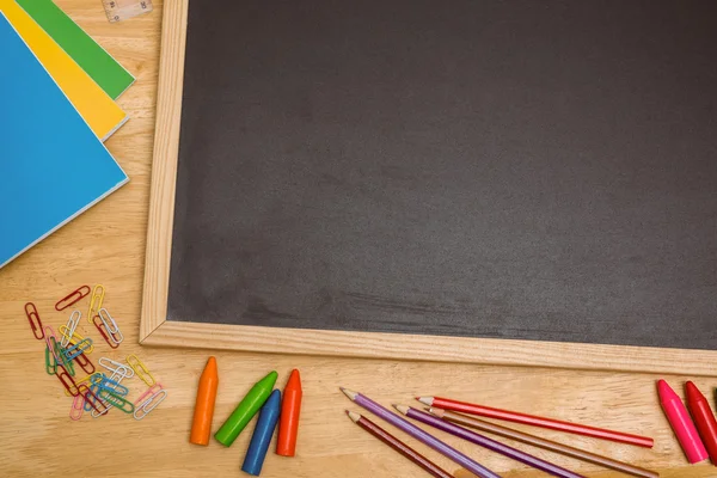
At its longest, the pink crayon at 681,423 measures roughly 0.07 m.
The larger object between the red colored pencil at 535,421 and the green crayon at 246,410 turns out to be the red colored pencil.
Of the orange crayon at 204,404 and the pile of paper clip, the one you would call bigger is the pile of paper clip.
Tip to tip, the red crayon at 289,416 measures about 0.06 m.
